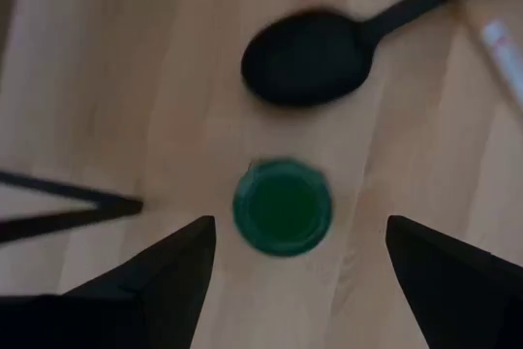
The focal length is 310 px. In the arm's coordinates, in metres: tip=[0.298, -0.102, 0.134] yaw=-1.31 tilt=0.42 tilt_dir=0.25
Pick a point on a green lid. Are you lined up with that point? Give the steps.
Green lid: pixel (283, 199)
Going straight down, the gripper lands at: (297, 226)
Error right in the picture ≈ -0.005 m
Error up in the picture ≈ 0.012 m
Picture right, in the arm's axes = (cos(yaw), sin(yaw)) = (cos(-1.31), sin(-1.31)) = (0.258, -0.966)
Picture up, in the arm's axes = (-sin(yaw), cos(yaw)) = (0.966, 0.258)
Move = error right × picture right + error up × picture up = -0.005 × (0.258, -0.966) + 0.012 × (0.966, 0.258) = (0.010, 0.008) m
New position = tip + move = (0.298, -0.102) + (0.010, 0.008) = (0.308, -0.094) m
Length of the move = √(0.010² + 0.008²) = 0.013 m
Lined up (within 0.02 m)? 0.013 < 0.02, so yes
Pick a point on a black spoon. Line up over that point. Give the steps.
Black spoon: pixel (306, 62)
Going straight down, the gripper lands at: (297, 226)
Error right in the picture ≈ 0.014 m
Error up in the picture ≈ 0.106 m
Picture right, in the arm's axes = (cos(yaw), sin(yaw)) = (cos(-1.31), sin(-1.31)) = (0.258, -0.966)
Picture up, in the arm's axes = (-sin(yaw), cos(yaw)) = (0.966, 0.258)
Move = error right × picture right + error up × picture up = 0.014 × (0.258, -0.966) + 0.106 × (0.966, 0.258) = (0.106, 0.014) m
New position = tip + move = (0.298, -0.102) + (0.106, 0.014) = (0.404, -0.088) m
Length of the move = √(0.106² + 0.014²) = 0.107 m
Lined up before the move (within 0.02 m)? 0.107 ≥ 0.02, so no
